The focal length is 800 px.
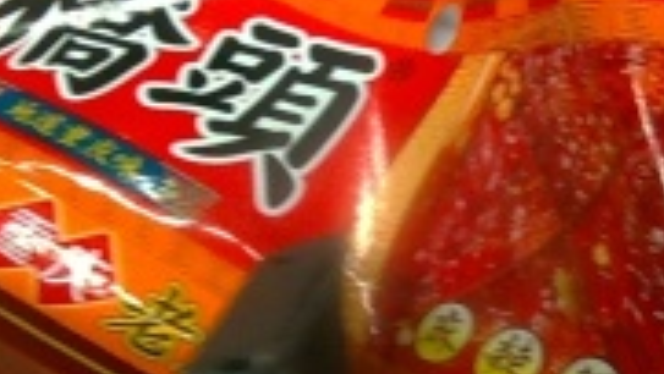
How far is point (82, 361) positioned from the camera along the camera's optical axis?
0.089 meters

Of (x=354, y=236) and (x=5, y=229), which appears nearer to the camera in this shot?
(x=354, y=236)

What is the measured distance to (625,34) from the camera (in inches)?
3.21

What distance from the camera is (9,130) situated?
11.9cm

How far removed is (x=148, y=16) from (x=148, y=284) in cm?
3.6

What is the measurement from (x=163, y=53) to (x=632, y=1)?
0.057 meters

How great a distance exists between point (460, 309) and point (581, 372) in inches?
0.54

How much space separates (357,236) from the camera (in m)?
0.089

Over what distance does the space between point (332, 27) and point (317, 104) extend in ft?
0.035

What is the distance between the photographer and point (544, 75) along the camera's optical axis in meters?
0.085

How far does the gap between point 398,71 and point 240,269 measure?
0.029m

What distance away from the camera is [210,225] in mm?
93

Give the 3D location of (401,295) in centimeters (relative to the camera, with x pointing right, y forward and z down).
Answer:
(0.7, 8.4, 1.1)

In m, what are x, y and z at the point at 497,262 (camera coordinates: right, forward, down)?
(0.017, 0.080, 0.008)

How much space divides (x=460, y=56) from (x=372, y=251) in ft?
0.080

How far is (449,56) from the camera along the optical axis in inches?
3.64

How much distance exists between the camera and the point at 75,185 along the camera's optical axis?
3.92 inches

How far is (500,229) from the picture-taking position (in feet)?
0.267

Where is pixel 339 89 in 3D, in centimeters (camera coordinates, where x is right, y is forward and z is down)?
(0.1, 9.7, -1.1)
